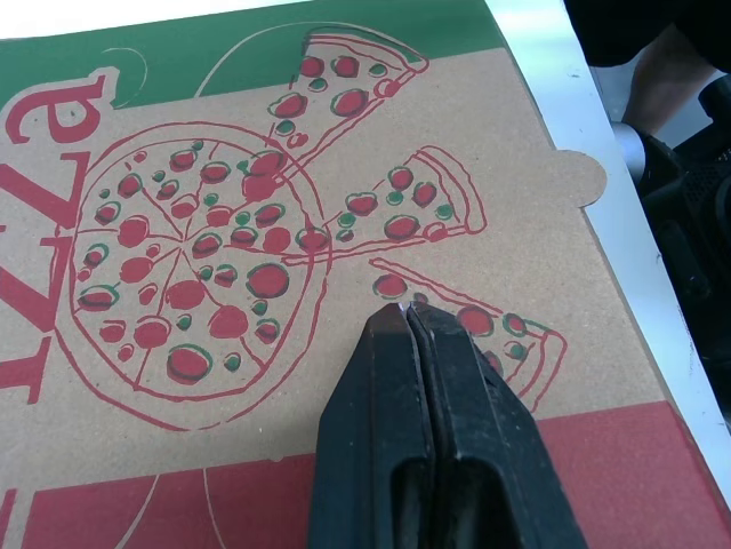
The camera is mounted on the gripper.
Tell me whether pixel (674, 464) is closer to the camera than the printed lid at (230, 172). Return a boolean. True
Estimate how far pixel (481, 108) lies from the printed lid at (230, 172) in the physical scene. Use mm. Roughly 77 millimeters.
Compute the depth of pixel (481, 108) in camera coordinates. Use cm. Roughly 13.4 centimeters.
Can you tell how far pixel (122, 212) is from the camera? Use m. Roughly 0.130 meters.
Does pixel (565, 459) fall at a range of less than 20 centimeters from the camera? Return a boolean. True
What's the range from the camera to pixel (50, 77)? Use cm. Roughly 15.9 centimeters.
